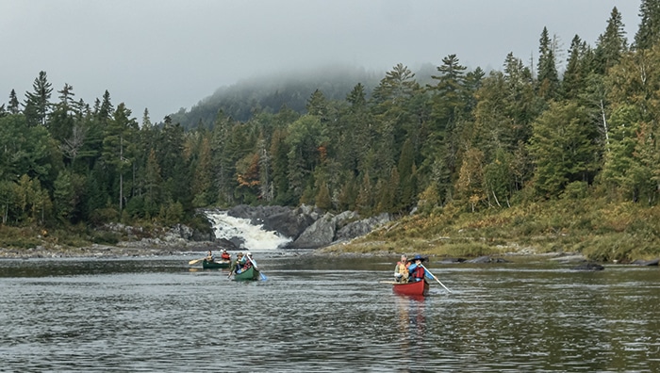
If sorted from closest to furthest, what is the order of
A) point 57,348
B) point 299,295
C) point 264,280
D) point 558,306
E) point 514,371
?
1. point 514,371
2. point 57,348
3. point 558,306
4. point 299,295
5. point 264,280

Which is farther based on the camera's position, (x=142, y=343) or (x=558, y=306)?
(x=558, y=306)

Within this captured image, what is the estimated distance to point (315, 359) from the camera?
27.5m

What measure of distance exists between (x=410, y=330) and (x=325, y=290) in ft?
69.6

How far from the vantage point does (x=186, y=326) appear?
121 ft

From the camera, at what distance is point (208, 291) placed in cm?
5766

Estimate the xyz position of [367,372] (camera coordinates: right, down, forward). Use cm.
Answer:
(111, 555, 2495)

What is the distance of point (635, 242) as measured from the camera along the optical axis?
78.2 metres

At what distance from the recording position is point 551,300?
148 ft

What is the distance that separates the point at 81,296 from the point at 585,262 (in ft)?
154

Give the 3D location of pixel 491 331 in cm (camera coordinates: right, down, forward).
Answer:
(654, 585, 3384)

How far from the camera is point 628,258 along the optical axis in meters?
77.6

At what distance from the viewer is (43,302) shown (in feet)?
161

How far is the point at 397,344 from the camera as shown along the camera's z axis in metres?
30.7

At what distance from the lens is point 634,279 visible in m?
57.2

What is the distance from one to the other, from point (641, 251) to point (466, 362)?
183 ft

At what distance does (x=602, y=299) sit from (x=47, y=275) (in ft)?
173

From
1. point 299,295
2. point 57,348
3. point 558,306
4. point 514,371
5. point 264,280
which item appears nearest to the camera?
point 514,371

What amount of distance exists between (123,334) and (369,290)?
24.0 meters

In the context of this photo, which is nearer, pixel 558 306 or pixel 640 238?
pixel 558 306

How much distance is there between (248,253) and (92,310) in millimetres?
27484

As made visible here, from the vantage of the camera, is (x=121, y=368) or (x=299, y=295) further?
(x=299, y=295)

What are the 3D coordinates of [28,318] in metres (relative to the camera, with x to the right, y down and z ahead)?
(-14.57, 6.41, 40.47)
